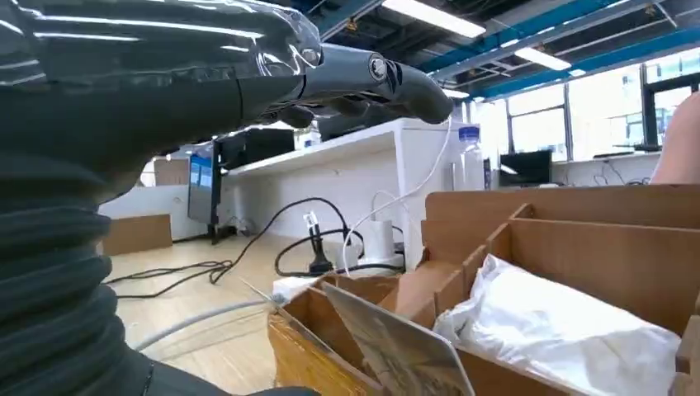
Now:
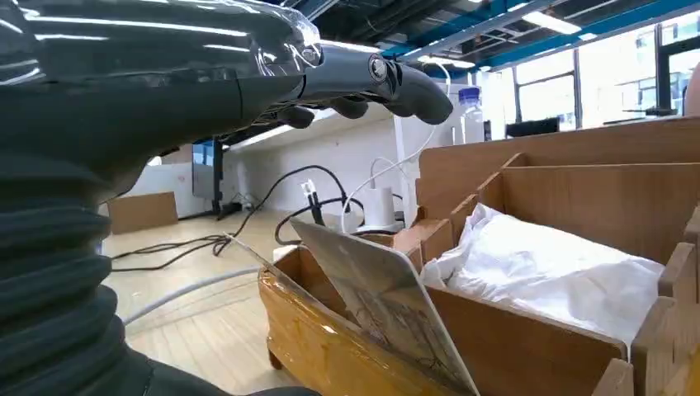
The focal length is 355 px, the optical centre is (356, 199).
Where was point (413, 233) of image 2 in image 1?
[421, 278]
